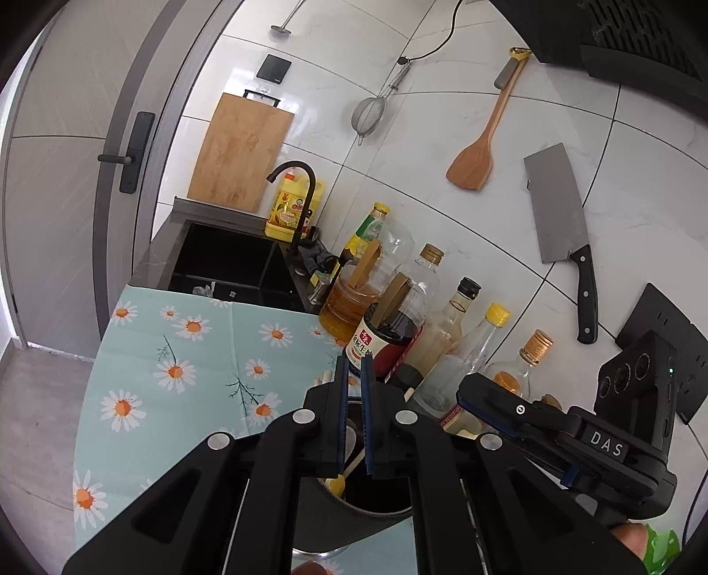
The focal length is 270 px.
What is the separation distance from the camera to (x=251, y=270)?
906 millimetres

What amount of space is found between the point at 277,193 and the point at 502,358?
839 millimetres

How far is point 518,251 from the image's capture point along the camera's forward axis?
363 millimetres

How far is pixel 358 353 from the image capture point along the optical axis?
473 mm

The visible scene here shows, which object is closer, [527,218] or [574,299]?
[574,299]

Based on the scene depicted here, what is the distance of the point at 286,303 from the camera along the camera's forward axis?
71.9 centimetres

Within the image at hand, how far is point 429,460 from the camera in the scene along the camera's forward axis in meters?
0.06

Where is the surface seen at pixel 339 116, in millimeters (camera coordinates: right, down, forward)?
(-58, -621, 797)

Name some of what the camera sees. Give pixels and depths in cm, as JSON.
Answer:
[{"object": "black utensil cup", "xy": [354, 521], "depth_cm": 12.3}]

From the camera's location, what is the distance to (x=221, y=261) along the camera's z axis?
2.742 feet

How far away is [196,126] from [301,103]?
1.151ft

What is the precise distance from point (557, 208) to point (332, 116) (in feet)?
2.58

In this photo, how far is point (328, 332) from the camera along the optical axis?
56.7 centimetres

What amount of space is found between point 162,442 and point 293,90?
954 millimetres

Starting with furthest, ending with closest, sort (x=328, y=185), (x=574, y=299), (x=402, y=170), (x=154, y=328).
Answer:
1. (x=328, y=185)
2. (x=402, y=170)
3. (x=154, y=328)
4. (x=574, y=299)

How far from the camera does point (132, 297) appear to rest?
36.7 centimetres

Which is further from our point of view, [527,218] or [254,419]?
[527,218]

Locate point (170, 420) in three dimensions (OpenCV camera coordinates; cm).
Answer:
(-22.2, 14.9, 24.7)
